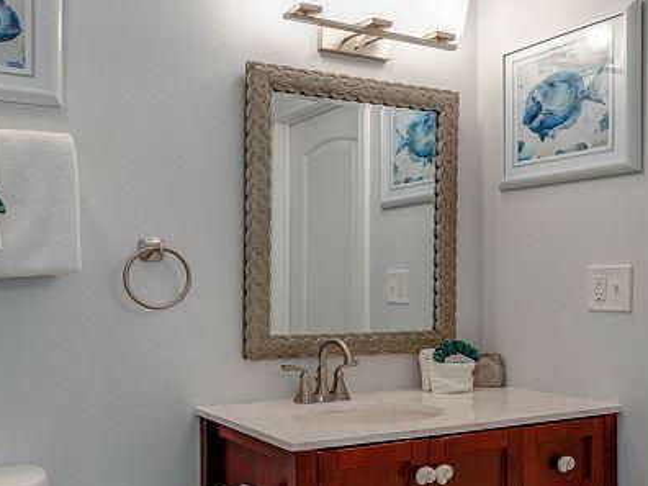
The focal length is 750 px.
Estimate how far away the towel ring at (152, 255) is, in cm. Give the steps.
Edge pixels: (156, 237), (156, 311)
Physical size ≈ 18.7 cm
Size in the image = 311 - 237 = 74 px
Depth = focal length * physical size / size in the image = 750 * 18.7 / 74 = 189.5 cm
